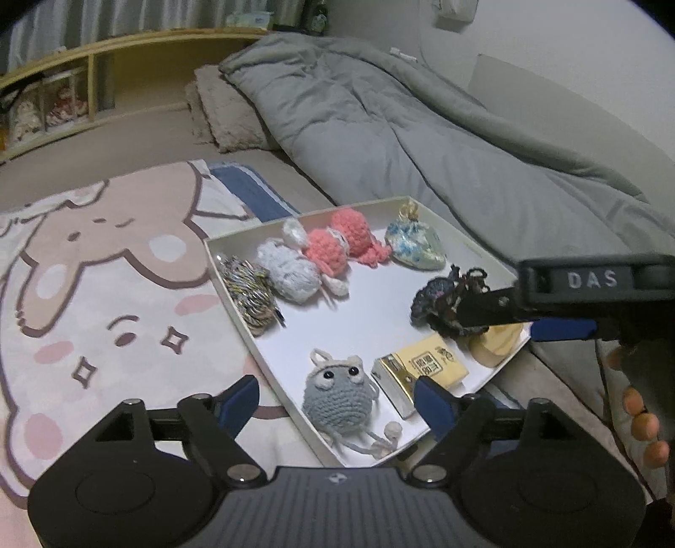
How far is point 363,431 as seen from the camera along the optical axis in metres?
0.237

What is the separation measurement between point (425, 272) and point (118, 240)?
422mm

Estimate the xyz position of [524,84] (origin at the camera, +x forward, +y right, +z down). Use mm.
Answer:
(603, 534, -636)

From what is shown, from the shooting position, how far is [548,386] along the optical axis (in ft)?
1.047

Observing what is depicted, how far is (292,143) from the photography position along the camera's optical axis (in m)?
0.597

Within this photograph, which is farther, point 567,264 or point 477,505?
point 567,264

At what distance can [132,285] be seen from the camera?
0.997 feet

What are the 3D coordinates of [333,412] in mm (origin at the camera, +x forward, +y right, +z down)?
(209, -2, 72)

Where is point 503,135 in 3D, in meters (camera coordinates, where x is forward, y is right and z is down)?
(0.562, 0.379, -0.389)

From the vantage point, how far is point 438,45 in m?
0.755

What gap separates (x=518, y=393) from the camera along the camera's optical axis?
0.305 m

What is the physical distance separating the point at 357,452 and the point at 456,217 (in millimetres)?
355

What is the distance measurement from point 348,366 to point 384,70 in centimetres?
83.2

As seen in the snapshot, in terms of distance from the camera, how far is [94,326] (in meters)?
0.254

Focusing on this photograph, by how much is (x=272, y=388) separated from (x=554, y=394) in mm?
333

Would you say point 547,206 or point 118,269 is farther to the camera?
point 547,206

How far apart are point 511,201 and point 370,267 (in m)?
0.229

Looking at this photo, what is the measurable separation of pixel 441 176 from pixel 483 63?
0.660 metres

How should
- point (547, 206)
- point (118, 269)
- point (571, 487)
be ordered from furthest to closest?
point (547, 206)
point (118, 269)
point (571, 487)

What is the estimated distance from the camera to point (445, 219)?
17.16 inches

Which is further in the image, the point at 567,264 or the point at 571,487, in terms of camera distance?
the point at 567,264

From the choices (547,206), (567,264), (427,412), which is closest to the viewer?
(567,264)

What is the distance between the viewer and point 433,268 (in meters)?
0.407
